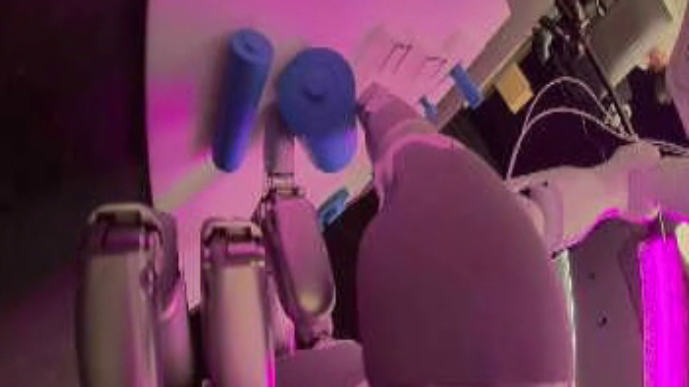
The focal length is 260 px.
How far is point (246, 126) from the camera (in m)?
0.094
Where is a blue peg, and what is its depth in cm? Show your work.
Position in the image: (240, 93)
Opposite edges: (228, 172), (252, 29)
Span in pixels = √((252 - 228)² + (172 - 29)²) = 145 px
True span ≈ 5.0 cm
Depth = focal length · true span / span in pixels = 260 · 5.0 / 145 = 9.0 cm
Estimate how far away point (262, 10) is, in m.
0.079
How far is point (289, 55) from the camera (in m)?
0.105
